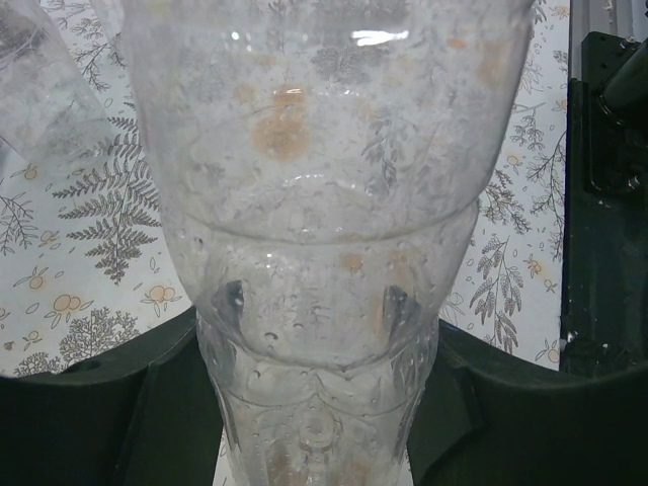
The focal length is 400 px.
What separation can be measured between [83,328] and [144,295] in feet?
0.135

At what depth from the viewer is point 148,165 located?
302 mm

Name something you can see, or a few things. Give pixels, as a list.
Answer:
- clear bottle (321,232)

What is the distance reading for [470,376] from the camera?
68mm

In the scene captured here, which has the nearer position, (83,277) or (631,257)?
(83,277)

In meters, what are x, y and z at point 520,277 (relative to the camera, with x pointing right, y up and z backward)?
(0.148, -0.023, -0.285)

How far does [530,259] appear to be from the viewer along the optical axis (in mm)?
292

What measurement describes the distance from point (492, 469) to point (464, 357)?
22 millimetres

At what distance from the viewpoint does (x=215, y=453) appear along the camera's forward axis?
0.115 m

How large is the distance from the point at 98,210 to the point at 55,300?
0.225 feet

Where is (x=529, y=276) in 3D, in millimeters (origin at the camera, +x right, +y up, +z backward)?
(155, -22, -286)

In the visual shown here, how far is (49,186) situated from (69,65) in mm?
89

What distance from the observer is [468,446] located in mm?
66

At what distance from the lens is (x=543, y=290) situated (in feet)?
0.928

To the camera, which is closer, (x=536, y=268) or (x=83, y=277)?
(x=83, y=277)

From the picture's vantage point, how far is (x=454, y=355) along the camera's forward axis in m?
0.082

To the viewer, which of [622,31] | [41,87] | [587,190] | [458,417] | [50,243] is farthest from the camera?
[622,31]

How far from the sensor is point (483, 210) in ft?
1.007
